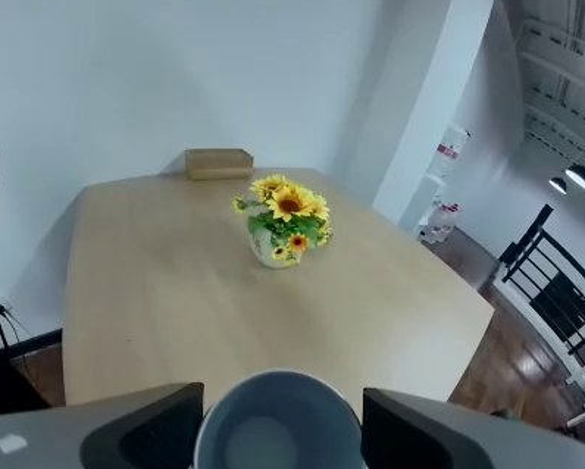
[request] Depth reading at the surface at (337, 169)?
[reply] about 130 centimeters
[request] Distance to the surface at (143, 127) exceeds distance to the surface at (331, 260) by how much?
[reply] about 10 centimeters
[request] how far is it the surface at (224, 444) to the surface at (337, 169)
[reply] about 135 centimeters
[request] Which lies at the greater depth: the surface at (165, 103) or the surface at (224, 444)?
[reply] the surface at (165, 103)
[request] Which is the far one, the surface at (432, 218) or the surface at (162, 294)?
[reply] the surface at (432, 218)
